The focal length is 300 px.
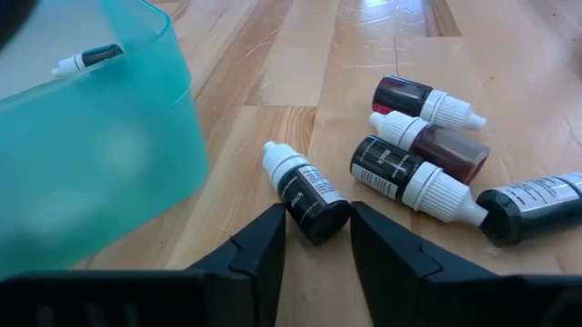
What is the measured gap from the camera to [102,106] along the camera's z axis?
0.086m

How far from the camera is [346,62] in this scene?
18.9cm

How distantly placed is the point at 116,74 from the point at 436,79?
0.156 meters

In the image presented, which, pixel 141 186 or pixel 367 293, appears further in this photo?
pixel 141 186

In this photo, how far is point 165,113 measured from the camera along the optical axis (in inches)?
3.95

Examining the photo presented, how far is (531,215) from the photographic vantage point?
8.6 cm

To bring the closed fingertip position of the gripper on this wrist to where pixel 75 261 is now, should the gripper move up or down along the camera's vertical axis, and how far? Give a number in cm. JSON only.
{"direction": "down", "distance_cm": 1.8}

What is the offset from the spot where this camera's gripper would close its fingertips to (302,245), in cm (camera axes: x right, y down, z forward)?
(-0.7, 1.0, -0.1)

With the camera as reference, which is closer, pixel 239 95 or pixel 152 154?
pixel 152 154

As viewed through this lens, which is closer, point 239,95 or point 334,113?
point 334,113

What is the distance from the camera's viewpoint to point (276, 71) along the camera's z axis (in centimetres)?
19.3

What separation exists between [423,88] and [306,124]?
0.189ft

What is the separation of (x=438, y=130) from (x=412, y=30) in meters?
0.125

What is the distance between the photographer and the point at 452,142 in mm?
109

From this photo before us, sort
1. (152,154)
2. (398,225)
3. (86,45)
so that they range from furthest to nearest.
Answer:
(86,45)
(152,154)
(398,225)

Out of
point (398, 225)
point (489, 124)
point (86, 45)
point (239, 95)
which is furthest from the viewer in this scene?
point (86, 45)

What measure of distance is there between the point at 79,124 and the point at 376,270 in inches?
3.72

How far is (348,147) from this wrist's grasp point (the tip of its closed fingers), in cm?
4.3

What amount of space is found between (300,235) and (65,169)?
0.081 m

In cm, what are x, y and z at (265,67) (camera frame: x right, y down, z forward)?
(-1.9, -6.7, 19.9)

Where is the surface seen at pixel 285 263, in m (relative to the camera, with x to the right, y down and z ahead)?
(-0.002, 0.035, 0.105)

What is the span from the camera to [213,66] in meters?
0.209

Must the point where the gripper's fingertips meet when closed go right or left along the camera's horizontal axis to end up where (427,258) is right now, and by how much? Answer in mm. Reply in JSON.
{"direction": "right", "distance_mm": 20}

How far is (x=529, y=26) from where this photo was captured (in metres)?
0.188

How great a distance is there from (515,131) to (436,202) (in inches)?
2.66

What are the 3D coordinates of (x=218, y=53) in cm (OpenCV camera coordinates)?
(-5.6, -8.6, 22.3)

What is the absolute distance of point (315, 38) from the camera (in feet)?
0.712
